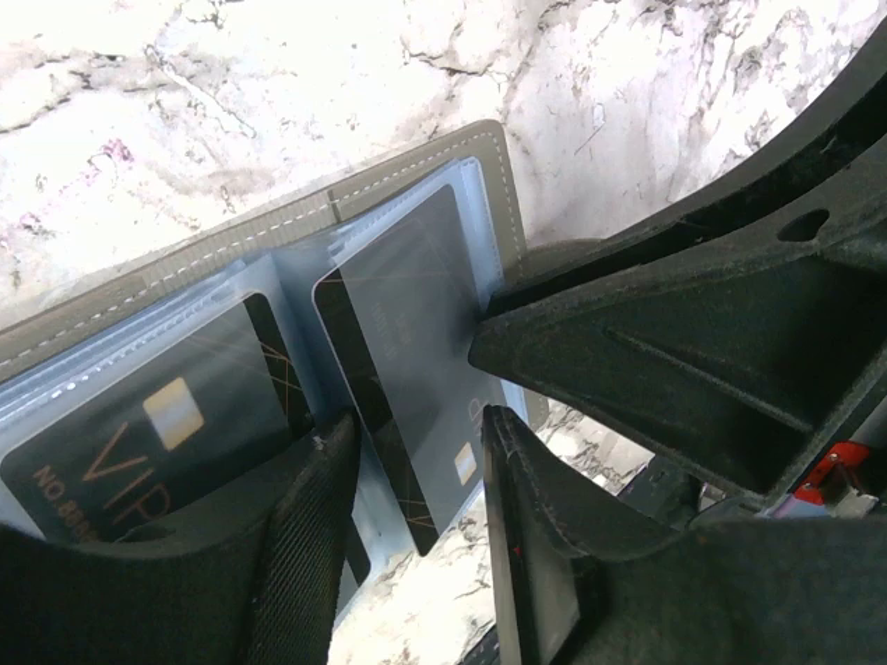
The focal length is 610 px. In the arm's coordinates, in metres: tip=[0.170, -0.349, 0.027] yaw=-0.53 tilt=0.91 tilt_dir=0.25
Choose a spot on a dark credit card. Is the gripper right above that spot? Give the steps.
Dark credit card: at (397, 301)
Spot straight below the gripper: (405, 411)
Offset right in the picture: about -0.001 m
Offset up in the picture: about 0.028 m
Picture right, in the arm's axes = (cos(yaw), sin(yaw)) = (cos(-0.53), sin(-0.53)) = (0.863, -0.506)
Picture up, in the arm's axes = (-sin(yaw), cos(yaw)) = (0.506, 0.863)
Move = offset right * picture right + offset up * picture up = -0.001 * (0.863, -0.506) + 0.028 * (0.506, 0.863) = (0.013, 0.025) m
Goal = tip + move = (0.170, -0.349) + (0.013, 0.025) = (0.183, -0.324) m
Length of the move = sqrt(0.013^2 + 0.025^2) = 0.028 m
Lined up (within 0.02 m)? 0.028 >= 0.02, so no
